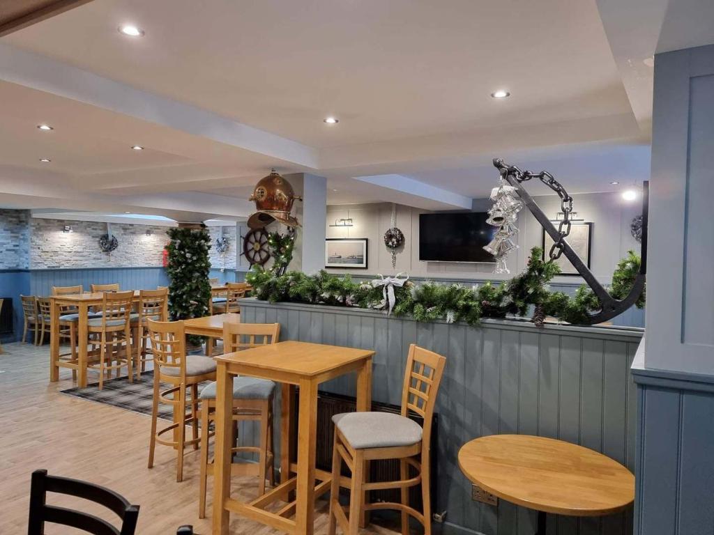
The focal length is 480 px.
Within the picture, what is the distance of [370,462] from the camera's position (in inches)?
112

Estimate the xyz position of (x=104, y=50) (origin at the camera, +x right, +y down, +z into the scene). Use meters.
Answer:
(-1.27, -1.09, 2.44)

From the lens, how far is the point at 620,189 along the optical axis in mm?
6875

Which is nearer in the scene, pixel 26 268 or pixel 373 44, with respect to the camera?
pixel 373 44

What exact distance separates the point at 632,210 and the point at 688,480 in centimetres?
650

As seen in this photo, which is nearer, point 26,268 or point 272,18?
point 272,18

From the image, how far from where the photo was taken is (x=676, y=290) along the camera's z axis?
1627 mm

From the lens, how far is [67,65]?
8.62ft

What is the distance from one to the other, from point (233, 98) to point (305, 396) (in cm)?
199

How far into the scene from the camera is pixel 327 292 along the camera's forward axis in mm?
3283

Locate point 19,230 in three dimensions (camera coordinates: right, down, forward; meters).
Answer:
(-6.04, -0.67, 8.66)

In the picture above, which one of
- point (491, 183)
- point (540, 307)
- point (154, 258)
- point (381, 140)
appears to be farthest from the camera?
point (154, 258)

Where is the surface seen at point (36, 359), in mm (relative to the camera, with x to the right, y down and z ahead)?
(-4585, 1312, 6930)

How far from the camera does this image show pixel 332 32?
7.25 ft

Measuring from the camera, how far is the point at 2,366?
6.46m

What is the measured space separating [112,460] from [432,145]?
11.4ft

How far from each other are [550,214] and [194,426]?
246 inches

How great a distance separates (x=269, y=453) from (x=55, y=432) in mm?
2206

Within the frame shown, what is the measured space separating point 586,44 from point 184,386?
313cm

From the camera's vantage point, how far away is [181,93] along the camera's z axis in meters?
3.08

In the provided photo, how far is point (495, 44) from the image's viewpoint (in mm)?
2320

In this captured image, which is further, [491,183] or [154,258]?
[154,258]

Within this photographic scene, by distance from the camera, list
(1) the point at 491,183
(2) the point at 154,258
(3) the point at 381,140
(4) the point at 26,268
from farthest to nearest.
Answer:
(2) the point at 154,258, (4) the point at 26,268, (1) the point at 491,183, (3) the point at 381,140
